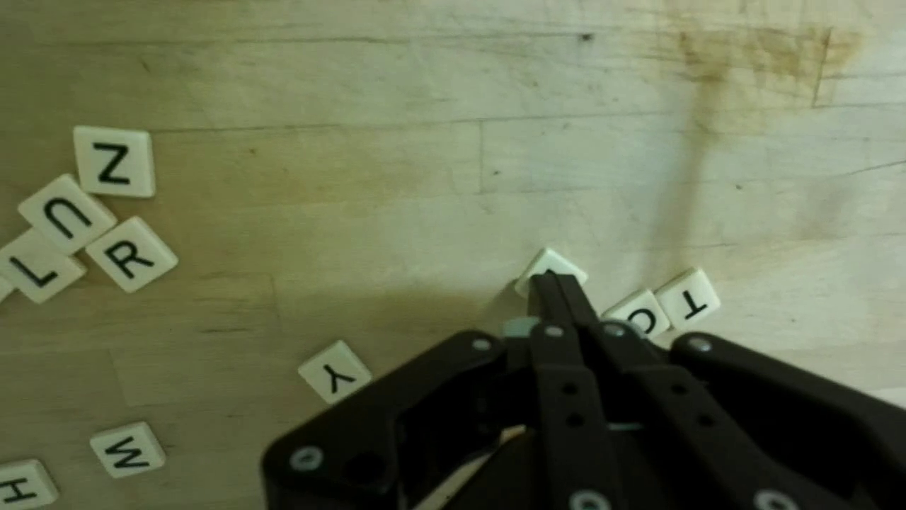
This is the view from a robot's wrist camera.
Please tell me the depth of the W-or-M block at pixel (129, 449) as seen from the camera. A rough figure will do.
0.18 m

Please tell me the depth of the rusty brown stain as seen from the camera. A rough figure will do.
0.16 m

Please tell me the depth of the letter blocks as seen from the camera. A rough figure will do.
0.18 m

